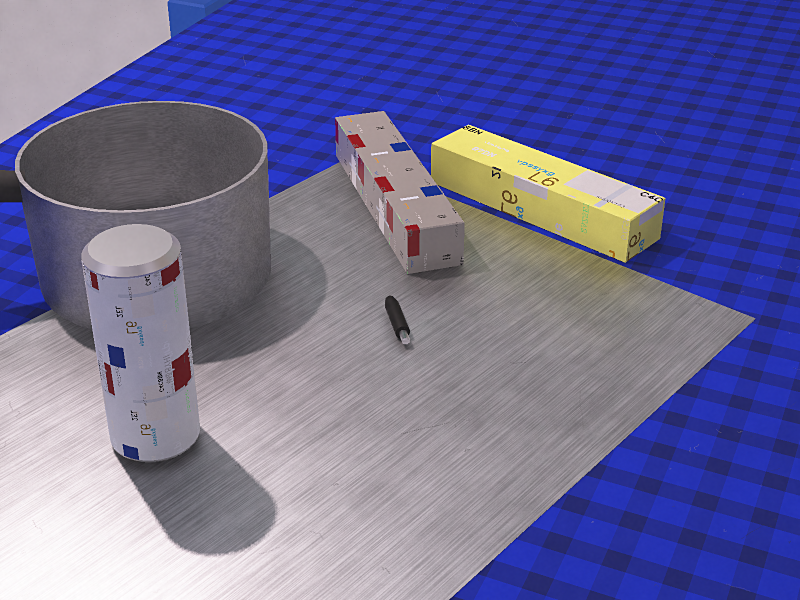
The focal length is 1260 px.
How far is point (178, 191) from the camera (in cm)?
96.5
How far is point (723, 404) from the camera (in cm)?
78.0
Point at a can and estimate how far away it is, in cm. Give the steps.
Position in the image: (142, 341)
Endpoints: (127, 225), (156, 461)
Size in pixels = sqrt((156 - 127)^2 + (461 - 225)^2) = 238 px
Physical size ≈ 13.8 cm
Distance from the camera = focal length * physical size / size in pixels = 1260 * 13.8 / 238 = 73.1 cm
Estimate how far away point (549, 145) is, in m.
1.084
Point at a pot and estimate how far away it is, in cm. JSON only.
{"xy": [148, 176], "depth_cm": 95.7}
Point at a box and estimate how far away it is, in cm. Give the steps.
Position in the image: (399, 193)
Endpoints: (368, 209), (428, 173)
Size in pixels = sqrt((428 - 368)^2 + (209 - 173)^2) = 70 px
Physical size ≈ 5.6 cm
Distance from the camera = focal length * physical size / size in pixels = 1260 * 5.6 / 70 = 100.8 cm
